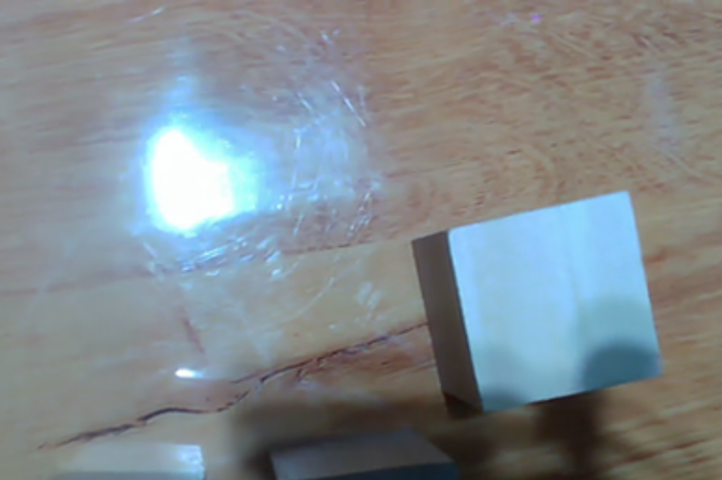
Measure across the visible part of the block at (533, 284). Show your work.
Actual size: about 5.9 cm
Endpoints: (519, 215), (557, 395)
Size in pixels = sqrt((557 - 519)^2 + (395 - 215)^2) = 184 px
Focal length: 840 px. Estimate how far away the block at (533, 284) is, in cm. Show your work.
Depth = focal length * actual size / size in pixels = 840 * 5.9 / 184 = 26.9 cm
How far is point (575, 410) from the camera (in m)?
0.330
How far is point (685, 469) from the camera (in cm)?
33.2
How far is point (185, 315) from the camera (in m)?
0.327
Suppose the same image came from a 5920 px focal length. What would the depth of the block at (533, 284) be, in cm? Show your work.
Depth = focal length * actual size / size in pixels = 5920 * 5.9 / 184 = 189.8 cm
